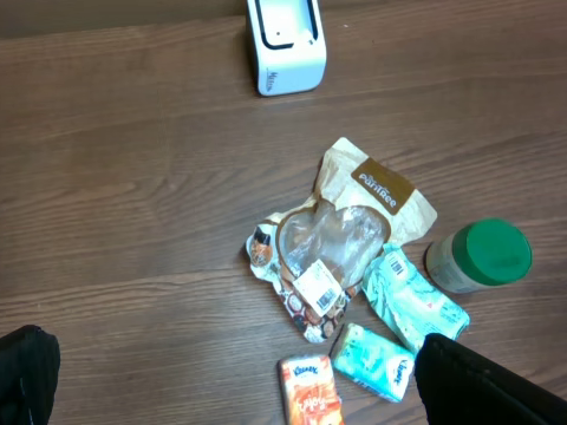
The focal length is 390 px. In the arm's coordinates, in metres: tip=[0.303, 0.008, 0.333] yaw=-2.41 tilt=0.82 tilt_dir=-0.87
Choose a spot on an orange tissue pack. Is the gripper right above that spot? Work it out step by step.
Orange tissue pack: pixel (310, 390)
Where the gripper would land: (220, 355)
Gap right in the image ≈ 0.091 m
Gap up in the image ≈ -0.032 m
Image right, in the arm's axes = (cos(yaw), sin(yaw)) = (cos(-2.41), sin(-2.41)) = (-0.744, -0.668)
Image up, in the arm's axes = (-sin(yaw), cos(yaw)) = (0.668, -0.744)
Move = gap right × image right + gap up × image up = 0.091 × (-0.744, -0.668) + (-0.032) × (0.668, -0.744) = (-0.089, -0.037) m
Goal = tip + move = (0.303, 0.008) + (-0.089, -0.037) = (0.214, -0.029) m
Length of the move = √((-0.089)² + (-0.037)²) = 0.096 m
Lined up (within 0.02 m)? 0.096 ≥ 0.02, so no
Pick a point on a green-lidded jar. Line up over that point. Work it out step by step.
Green-lidded jar: pixel (480, 250)
Where the gripper would land: (220, 355)
Gap right in the image ≈ 0.253 m
Gap up in the image ≈ 0.099 m
Image right, in the arm's axes = (cos(yaw), sin(yaw)) = (cos(-2.41), sin(-2.41)) = (-0.744, -0.668)
Image up, in the arm's axes = (-sin(yaw), cos(yaw)) = (0.668, -0.744)
Move = gap right × image right + gap up × image up = 0.253 × (-0.744, -0.668) + 0.099 × (0.668, -0.744) = (-0.122, -0.243) m
Goal = tip + move = (0.303, 0.008) + (-0.122, -0.243) = (0.181, -0.235) m
Length of the move = √((-0.122)² + (-0.243)²) = 0.272 m
Lined up to begin with (within 0.02 m)? 0.272 ≥ 0.02, so no
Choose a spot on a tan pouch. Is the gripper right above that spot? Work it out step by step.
Tan pouch: pixel (373, 188)
Where the gripper would land: (220, 355)
Gap right in the image ≈ 0.175 m
Gap up in the image ≈ 0.186 m
Image right, in the arm's axes = (cos(yaw), sin(yaw)) = (cos(-2.41), sin(-2.41)) = (-0.744, -0.668)
Image up, in the arm's axes = (-sin(yaw), cos(yaw)) = (0.668, -0.744)
Move = gap right × image right + gap up × image up = 0.175 × (-0.744, -0.668) + 0.186 × (0.668, -0.744) = (-0.006, -0.255) m
Goal = tip + move = (0.303, 0.008) + (-0.006, -0.255) = (0.297, -0.247) m
Length of the move = √((-0.006)² + (-0.255)²) = 0.255 m
Lined up (within 0.02 m)? 0.255 ≥ 0.02, so no
